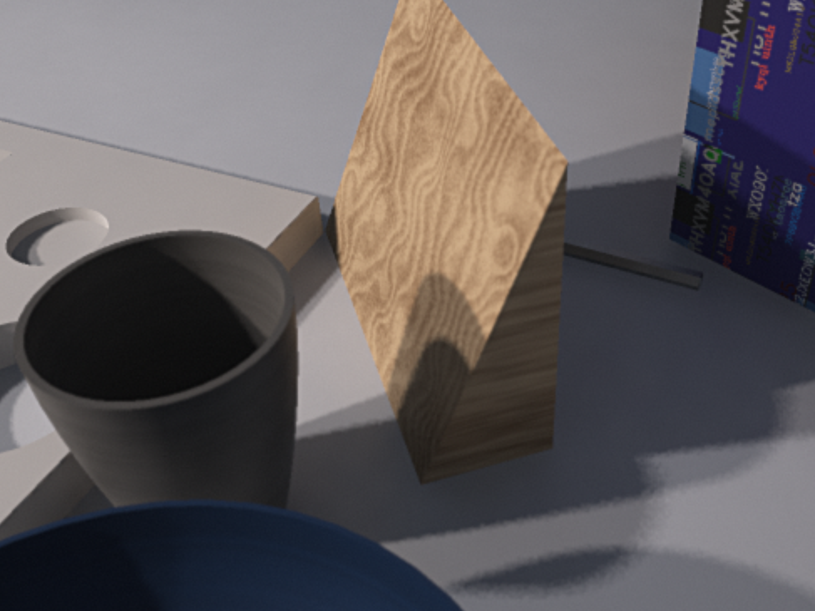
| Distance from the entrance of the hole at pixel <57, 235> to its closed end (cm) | 0.5 |
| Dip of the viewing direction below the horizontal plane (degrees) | 40 |
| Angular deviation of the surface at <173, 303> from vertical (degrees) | 7 |
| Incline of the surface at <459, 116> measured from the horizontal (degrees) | 68 |
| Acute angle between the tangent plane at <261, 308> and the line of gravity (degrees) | 6 |
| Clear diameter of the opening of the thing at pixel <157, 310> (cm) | 4.8 |
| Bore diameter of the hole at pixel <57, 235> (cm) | 2.9 |
